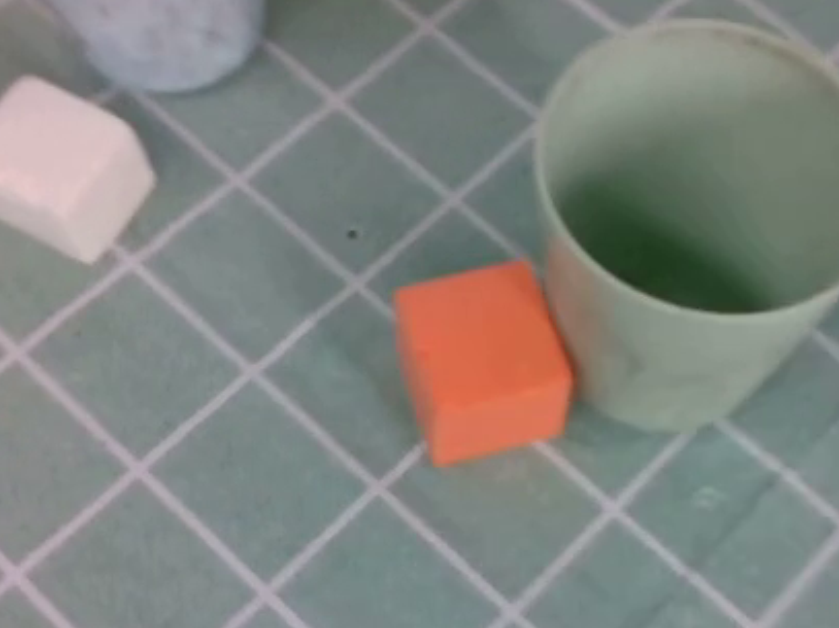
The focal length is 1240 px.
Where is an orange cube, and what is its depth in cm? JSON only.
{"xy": [485, 363], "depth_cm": 31.0}
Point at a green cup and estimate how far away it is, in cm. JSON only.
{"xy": [714, 167], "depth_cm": 32.4}
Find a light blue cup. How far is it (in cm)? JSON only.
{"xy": [165, 13], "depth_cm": 34.5}
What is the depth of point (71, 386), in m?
0.343
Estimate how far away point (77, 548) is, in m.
0.326
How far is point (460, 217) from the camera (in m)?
0.372
